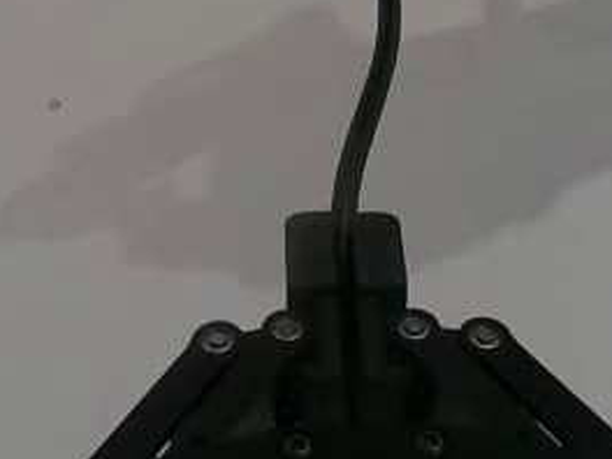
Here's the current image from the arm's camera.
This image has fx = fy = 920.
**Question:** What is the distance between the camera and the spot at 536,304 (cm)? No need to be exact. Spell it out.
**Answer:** twenty-five centimetres

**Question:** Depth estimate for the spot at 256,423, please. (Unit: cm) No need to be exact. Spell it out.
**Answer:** fourteen centimetres

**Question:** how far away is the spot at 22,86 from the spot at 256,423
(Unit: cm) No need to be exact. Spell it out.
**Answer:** twenty-eight centimetres

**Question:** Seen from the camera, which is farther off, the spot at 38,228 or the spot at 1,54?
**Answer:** the spot at 1,54

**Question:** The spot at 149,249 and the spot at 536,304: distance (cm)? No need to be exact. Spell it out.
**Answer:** fourteen centimetres

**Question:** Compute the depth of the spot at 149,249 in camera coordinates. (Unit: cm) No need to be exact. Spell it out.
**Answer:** thirty-two centimetres

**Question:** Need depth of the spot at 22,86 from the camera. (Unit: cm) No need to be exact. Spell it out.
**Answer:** thirty-eight centimetres

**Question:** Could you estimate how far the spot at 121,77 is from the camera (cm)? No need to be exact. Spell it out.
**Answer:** thirty-seven centimetres

